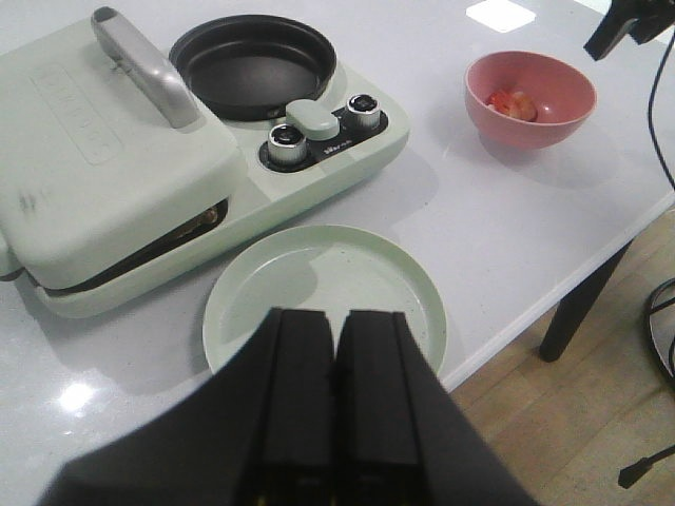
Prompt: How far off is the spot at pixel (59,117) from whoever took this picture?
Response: 39.7 centimeters.

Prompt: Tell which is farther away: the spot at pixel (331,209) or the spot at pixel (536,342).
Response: The spot at pixel (536,342).

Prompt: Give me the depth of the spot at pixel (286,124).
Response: 45.1 centimeters.

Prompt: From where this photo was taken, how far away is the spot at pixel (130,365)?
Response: 38.7 centimeters.

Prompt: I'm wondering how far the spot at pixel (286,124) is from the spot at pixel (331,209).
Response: 9.4 centimeters.

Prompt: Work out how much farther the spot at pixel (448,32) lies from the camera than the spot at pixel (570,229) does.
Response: 22.6 centimeters.

